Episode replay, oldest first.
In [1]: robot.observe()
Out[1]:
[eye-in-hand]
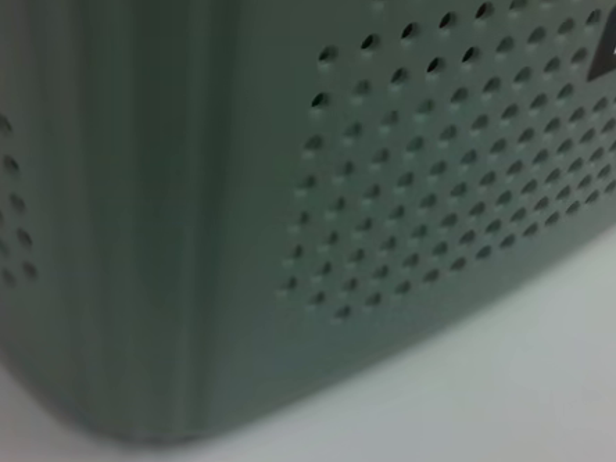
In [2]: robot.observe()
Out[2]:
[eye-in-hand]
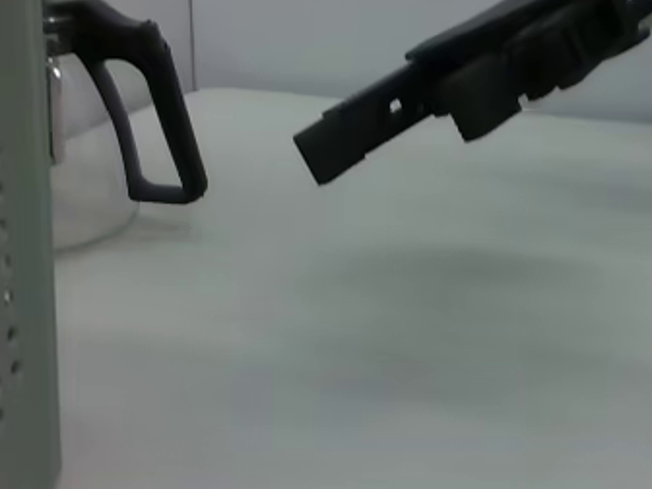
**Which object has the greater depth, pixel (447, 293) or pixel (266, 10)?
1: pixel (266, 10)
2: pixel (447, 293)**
1

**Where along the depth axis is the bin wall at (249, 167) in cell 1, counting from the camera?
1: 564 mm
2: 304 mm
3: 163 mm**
3

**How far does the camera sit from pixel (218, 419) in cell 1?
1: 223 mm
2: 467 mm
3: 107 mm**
1

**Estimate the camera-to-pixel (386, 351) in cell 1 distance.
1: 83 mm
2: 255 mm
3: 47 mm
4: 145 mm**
2

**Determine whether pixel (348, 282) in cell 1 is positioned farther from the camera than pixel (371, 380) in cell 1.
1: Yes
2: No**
2

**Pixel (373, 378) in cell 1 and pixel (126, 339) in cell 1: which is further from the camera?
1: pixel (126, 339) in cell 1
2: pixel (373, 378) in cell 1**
2

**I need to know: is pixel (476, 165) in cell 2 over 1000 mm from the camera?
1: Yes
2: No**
2

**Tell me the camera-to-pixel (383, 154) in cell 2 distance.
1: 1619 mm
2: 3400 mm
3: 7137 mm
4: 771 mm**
4

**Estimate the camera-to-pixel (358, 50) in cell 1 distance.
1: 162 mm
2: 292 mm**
1

